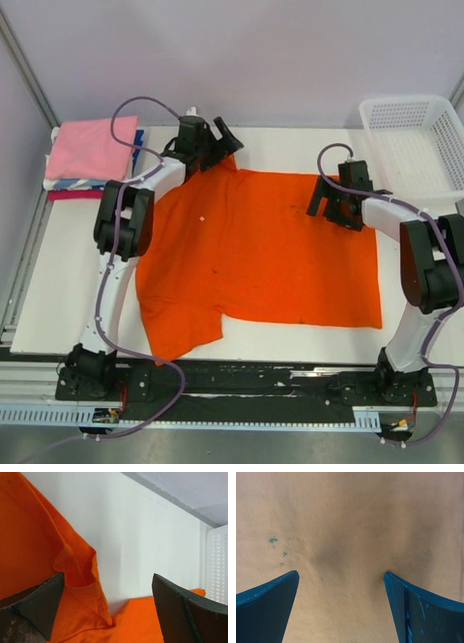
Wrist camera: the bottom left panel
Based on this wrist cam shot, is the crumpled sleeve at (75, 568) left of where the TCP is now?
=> Yes
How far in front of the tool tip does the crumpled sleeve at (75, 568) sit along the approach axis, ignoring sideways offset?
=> 1.2 centimetres
